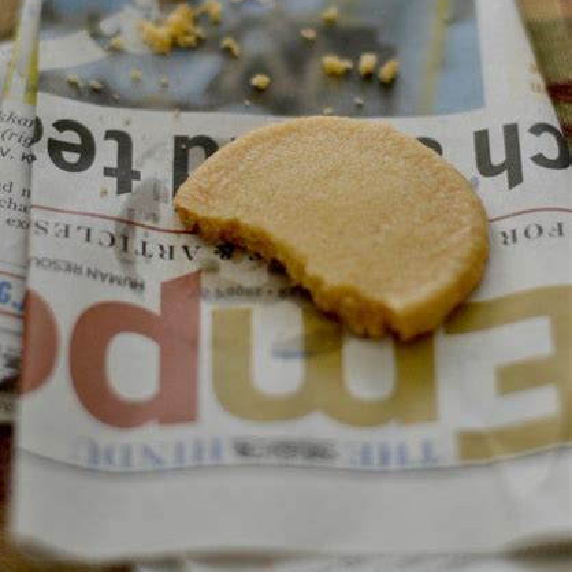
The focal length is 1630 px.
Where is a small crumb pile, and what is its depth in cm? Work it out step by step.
Pixel: (173, 30)
Edges: (143, 39), (197, 26)
Size in the image = sqrt((197 - 143)**2 + (39 - 26)**2) = 56 px
Physical size ~ 1.3 cm
Distance = focal length * physical size / size in the image = 1630 * 1.3 / 56 = 37.8 cm
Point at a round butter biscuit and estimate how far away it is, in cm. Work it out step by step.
Pixel: (346, 218)
Edges: (201, 166), (483, 267)
Size in the image = sqrt((483 - 201)**2 + (267 - 166)**2) = 300 px
Physical size ~ 5.9 cm
Distance = focal length * physical size / size in the image = 1630 * 5.9 / 300 = 32.1 cm
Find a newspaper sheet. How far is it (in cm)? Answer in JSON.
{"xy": [230, 329], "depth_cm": 31.5}
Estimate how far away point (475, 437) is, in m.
0.301
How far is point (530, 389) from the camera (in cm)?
30.5
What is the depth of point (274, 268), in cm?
32.5
